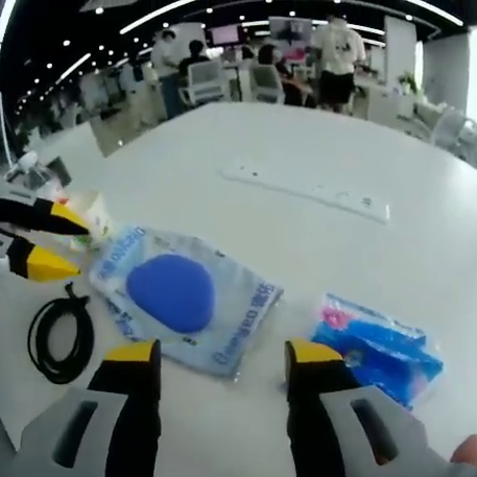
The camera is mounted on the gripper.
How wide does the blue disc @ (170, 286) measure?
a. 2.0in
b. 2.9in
b

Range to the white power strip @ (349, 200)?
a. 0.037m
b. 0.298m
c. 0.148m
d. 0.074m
b

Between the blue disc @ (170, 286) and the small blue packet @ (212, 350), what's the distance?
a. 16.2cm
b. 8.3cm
b

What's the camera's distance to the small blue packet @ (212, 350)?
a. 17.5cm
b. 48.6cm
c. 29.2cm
a

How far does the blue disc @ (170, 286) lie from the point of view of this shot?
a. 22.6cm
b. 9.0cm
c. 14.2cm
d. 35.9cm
a

